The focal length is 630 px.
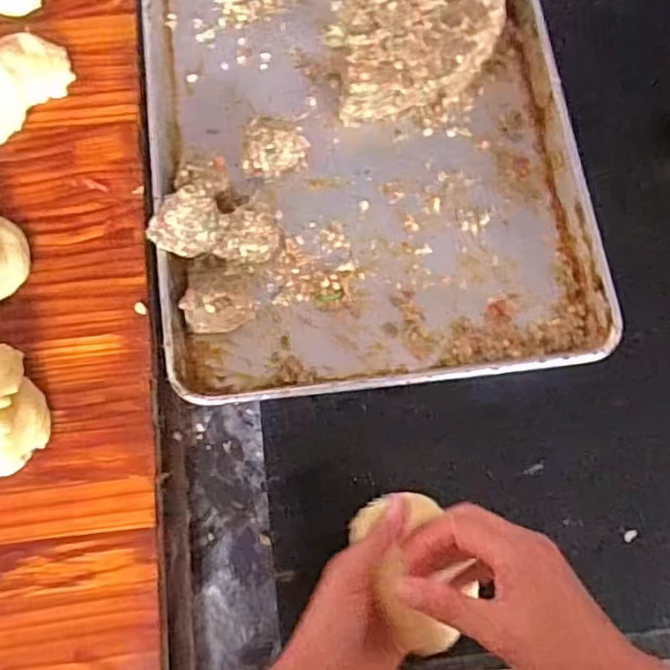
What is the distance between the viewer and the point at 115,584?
511mm

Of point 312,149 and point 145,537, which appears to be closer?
point 145,537

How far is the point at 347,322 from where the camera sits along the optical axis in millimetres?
602

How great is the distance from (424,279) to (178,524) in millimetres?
324

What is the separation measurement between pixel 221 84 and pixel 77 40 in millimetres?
151

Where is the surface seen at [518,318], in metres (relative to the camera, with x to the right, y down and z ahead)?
(0.176, -0.016, 0.610)

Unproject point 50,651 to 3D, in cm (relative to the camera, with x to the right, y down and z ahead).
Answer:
(-22.7, 25.2, 49.9)

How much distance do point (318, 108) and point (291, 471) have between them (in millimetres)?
373

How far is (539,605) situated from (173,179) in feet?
1.528

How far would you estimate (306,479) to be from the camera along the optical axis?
0.596m

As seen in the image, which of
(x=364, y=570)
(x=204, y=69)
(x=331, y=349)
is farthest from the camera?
(x=204, y=69)

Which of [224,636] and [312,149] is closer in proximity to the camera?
[224,636]

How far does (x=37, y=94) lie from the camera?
595mm

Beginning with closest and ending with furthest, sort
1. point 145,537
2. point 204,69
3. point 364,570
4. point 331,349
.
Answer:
1. point 364,570
2. point 145,537
3. point 331,349
4. point 204,69

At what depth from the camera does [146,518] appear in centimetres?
51.9

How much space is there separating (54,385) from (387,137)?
0.409 metres

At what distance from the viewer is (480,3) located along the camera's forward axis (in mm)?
622

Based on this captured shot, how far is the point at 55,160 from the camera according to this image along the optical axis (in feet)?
1.935

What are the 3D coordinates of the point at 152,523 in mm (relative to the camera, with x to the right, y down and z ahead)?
(-152, 156, 518)

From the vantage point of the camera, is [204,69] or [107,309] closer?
[107,309]

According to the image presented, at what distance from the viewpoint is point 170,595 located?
0.541 m

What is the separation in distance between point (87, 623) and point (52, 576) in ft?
0.157

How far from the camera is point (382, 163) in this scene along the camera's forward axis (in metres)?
0.648
